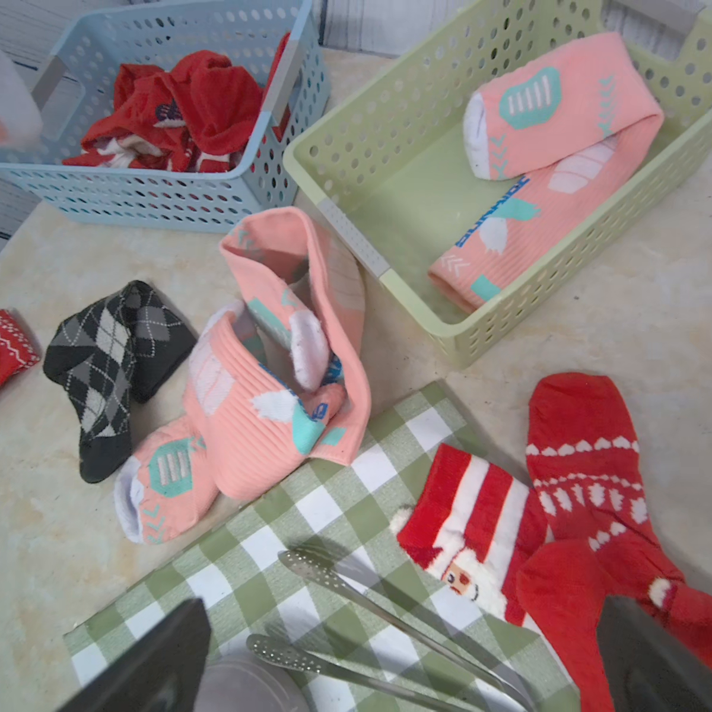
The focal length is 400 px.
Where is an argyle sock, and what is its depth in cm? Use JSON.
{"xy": [119, 347], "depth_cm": 35.7}
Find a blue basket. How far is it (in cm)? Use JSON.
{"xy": [155, 33], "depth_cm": 43.8}
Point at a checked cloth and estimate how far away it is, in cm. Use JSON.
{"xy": [329, 510], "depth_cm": 28.2}
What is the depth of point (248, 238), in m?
0.289
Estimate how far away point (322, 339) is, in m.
0.275
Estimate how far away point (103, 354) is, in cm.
35.8
